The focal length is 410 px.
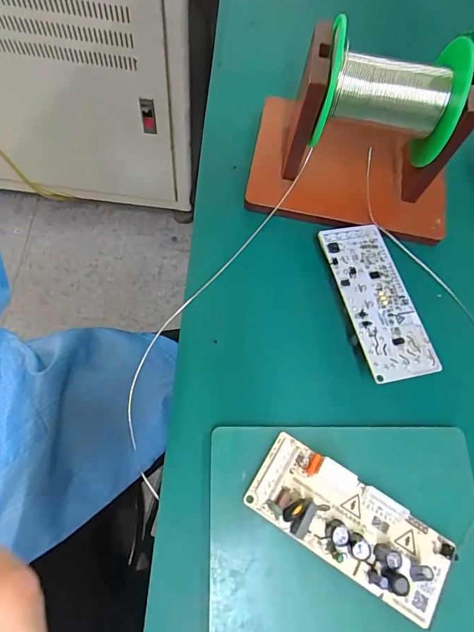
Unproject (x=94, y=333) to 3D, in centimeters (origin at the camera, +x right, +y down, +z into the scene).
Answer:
(-16.8, 2.1, 48.3)

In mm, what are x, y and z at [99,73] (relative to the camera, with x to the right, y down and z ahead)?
(-236, -413, 691)

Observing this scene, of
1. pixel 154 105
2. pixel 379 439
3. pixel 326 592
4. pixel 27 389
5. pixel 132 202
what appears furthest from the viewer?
pixel 132 202

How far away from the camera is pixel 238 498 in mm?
221

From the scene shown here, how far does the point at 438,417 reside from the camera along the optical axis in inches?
9.77

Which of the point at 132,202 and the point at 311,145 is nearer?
the point at 311,145

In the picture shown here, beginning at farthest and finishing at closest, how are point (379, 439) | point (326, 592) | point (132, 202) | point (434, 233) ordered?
point (132, 202), point (434, 233), point (379, 439), point (326, 592)

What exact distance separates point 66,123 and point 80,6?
246mm

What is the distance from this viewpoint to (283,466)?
22.3 centimetres

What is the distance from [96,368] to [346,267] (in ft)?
0.976

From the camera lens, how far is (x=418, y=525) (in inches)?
8.76

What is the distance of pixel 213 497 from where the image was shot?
0.730 ft

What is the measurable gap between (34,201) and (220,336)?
1067mm

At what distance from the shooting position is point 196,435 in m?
0.237

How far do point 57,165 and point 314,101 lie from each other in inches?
32.67

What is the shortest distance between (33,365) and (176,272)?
0.669 metres

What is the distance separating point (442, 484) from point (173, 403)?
0.156 metres

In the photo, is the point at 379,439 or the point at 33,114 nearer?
the point at 379,439

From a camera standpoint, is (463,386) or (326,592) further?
(463,386)

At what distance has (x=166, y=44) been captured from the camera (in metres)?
0.652

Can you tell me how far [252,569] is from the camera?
21.3cm

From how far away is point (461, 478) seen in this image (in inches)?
9.27

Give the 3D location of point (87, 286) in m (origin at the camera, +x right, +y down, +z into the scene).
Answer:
(-0.382, -0.077, 1.051)
